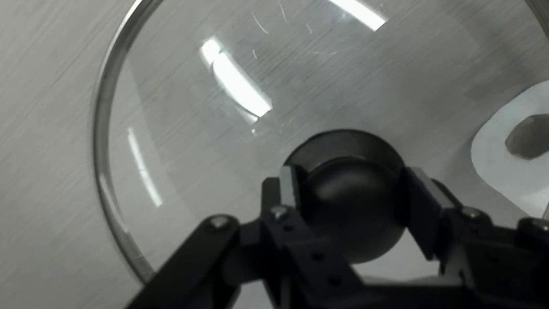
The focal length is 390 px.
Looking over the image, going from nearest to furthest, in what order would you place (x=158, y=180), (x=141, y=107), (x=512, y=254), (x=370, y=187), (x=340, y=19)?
(x=512, y=254) → (x=370, y=187) → (x=340, y=19) → (x=141, y=107) → (x=158, y=180)

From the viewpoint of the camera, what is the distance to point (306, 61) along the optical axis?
1.083 ft

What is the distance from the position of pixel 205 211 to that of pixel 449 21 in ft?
0.972

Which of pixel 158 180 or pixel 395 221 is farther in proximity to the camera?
pixel 158 180

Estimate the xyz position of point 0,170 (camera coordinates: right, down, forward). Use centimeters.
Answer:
(-27.3, 1.6, 38.6)

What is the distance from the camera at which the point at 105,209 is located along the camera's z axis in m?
0.204

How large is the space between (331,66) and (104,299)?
0.406 meters

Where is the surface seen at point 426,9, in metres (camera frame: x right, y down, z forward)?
(0.122, -0.116, 0.307)

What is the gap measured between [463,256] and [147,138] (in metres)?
0.319

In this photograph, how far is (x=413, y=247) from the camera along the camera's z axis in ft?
1.468

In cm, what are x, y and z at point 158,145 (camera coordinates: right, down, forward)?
(-11.2, -0.9, 37.3)

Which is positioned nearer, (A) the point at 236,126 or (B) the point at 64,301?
(A) the point at 236,126

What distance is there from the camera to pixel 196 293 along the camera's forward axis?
9.1 cm

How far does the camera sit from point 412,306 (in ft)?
0.293

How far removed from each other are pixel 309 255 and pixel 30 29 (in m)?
0.326

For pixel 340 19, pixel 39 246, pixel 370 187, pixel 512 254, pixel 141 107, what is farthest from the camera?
pixel 39 246

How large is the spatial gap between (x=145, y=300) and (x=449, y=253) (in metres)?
0.095

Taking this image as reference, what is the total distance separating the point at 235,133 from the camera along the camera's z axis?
0.368m

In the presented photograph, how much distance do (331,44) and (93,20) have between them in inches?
7.67

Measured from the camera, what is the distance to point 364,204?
0.497ft

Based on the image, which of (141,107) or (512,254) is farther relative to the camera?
(141,107)

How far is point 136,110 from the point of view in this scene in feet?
1.158

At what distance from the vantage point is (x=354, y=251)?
15.8cm
